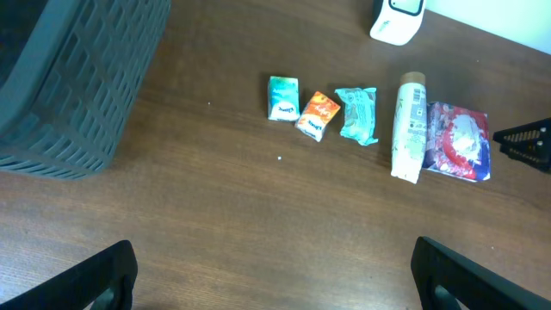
Q1. Is point (119, 232) at a shallower depth than point (478, 186)?
A1. Yes

Q2. How much more distant than point (57, 216) is point (393, 250)? (in millimeters) No need to be exact. Don't use digits.
A2. Ninety-six millimetres

Q3. Less than 900 millimetres between the lens and point (459, 145)?
A3. Yes

Q4. Is point (202, 195) nearer to the point the photo was taken from than point (191, 16)?
A4. Yes

Q5. What is the direct line distance between point (119, 232) and point (459, 145)? (in millimeters) No need to be exact. Don't use digits.
A5. Five hundred seventy-four millimetres

Q6. Using depth, how far is point (393, 250) from point (57, 216)? (in millimeters) No need to be exact. Don't use digits.
A6. Five hundred twenty-three millimetres

